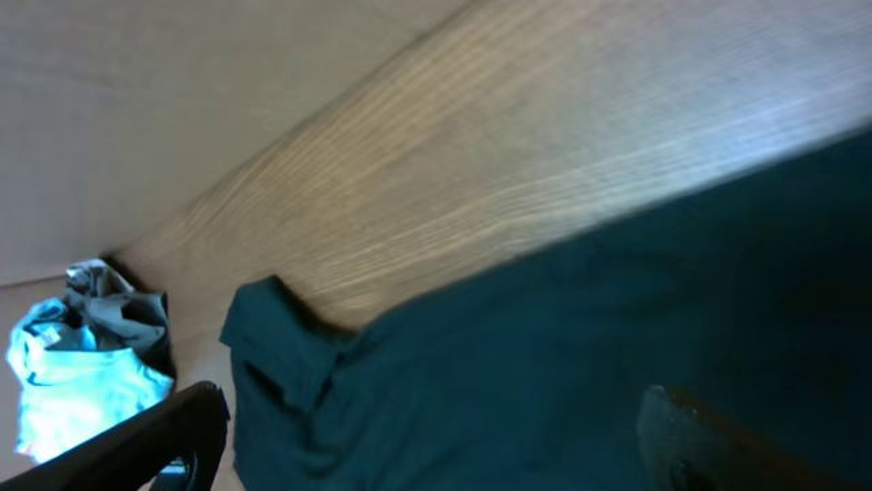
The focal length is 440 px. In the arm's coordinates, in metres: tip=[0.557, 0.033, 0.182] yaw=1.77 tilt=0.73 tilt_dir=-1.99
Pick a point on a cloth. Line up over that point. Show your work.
Cloth: at (701, 299)
Going straight down, the gripper lands at: (630, 298)
Error right in the picture ~ 0.034 m
Error up in the picture ~ 0.003 m
Picture right, in the arm's axes = (cos(yaw), sin(yaw)) = (cos(1.77), sin(1.77)) = (-0.198, 0.980)
Picture up, in the arm's axes = (-sin(yaw), cos(yaw)) = (-0.980, -0.198)
Move = error right * picture right + error up * picture up = 0.034 * (-0.198, 0.980) + 0.003 * (-0.980, -0.198) = (-0.010, 0.033) m
New position = tip + move = (0.557, 0.033) + (-0.010, 0.033) = (0.547, 0.066) m
Distance to move = sqrt((-0.010)**2 + 0.033**2) = 0.034 m
Lined up before moving (within 0.02 m)? 0.034 >= 0.02, so no
